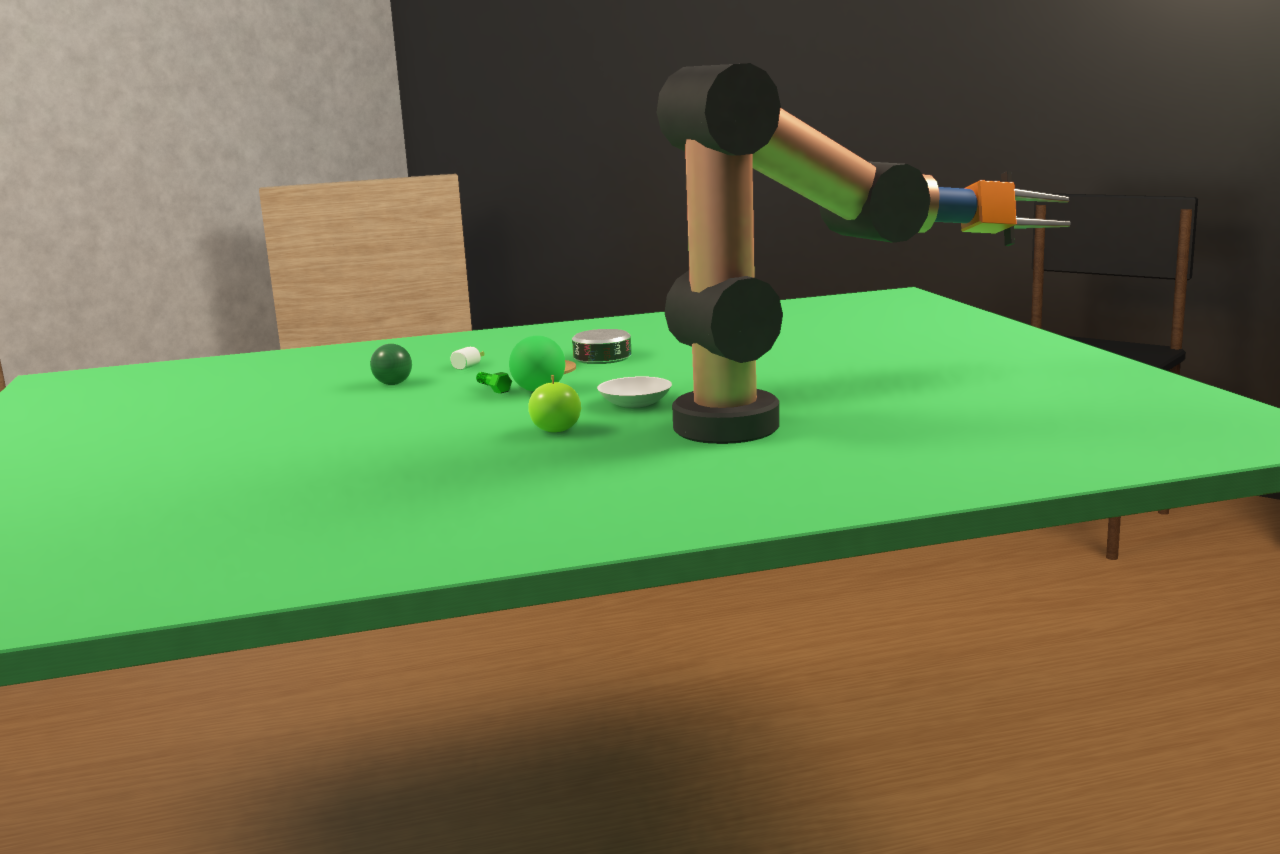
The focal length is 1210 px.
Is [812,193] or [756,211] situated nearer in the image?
[812,193]

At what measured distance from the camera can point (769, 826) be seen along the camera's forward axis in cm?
203.1

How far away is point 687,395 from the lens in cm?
139.8

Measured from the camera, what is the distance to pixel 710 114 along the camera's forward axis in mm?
1225

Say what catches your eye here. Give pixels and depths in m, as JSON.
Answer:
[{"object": "ball", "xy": [536, 362], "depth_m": 1.545}, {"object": "bolt", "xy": [495, 381], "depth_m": 1.583}]

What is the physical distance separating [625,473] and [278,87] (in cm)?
415.7

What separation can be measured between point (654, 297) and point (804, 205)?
782 mm

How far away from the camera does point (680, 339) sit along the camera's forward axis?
1372 millimetres

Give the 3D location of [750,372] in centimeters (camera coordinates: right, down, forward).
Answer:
(12.2, -6.0, 134.2)

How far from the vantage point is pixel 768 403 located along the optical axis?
4.422 ft

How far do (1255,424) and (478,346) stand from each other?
1086 mm

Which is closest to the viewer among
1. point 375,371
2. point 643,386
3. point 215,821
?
point 643,386

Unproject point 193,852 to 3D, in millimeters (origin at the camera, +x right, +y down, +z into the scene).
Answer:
(-753, 718, 2042)

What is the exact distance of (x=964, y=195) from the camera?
149.5cm

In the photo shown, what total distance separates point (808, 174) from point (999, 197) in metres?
0.299

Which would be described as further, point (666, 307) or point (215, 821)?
point (215, 821)

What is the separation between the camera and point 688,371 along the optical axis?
5.430ft

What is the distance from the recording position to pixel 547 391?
1380mm
